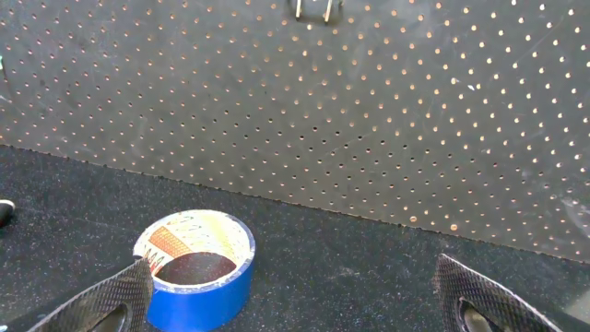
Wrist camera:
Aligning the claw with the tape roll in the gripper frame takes 3 inches left and 5 inches down.
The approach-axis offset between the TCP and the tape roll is 3 inches.
